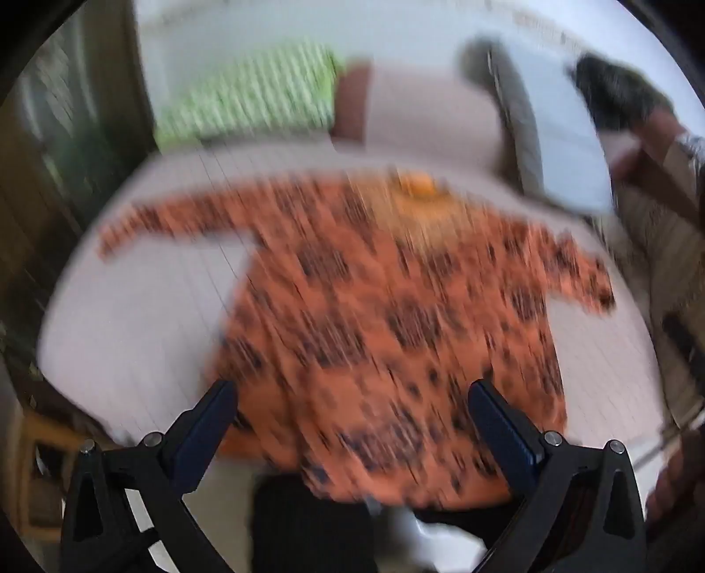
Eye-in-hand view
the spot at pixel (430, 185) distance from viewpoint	48 centimetres
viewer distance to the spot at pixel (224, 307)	34 centimetres
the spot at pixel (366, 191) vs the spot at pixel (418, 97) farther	The spot at pixel (418, 97)
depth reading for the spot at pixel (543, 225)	49 centimetres
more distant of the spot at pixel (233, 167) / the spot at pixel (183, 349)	The spot at pixel (233, 167)
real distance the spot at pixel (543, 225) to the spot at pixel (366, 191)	42 centimetres
